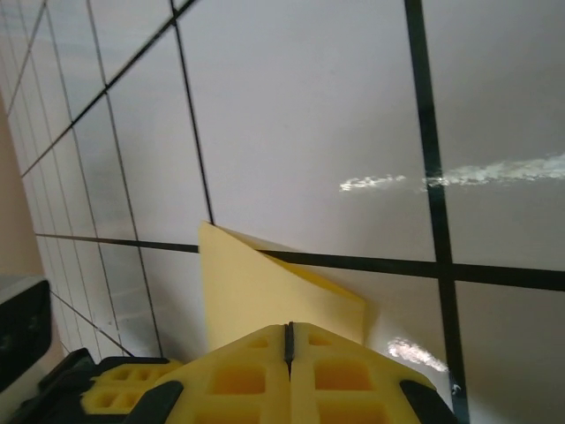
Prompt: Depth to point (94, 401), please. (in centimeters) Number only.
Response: 16.8

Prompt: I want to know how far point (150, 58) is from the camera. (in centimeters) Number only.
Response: 16.6

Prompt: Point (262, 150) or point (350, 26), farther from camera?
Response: point (262, 150)

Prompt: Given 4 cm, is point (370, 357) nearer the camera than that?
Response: No

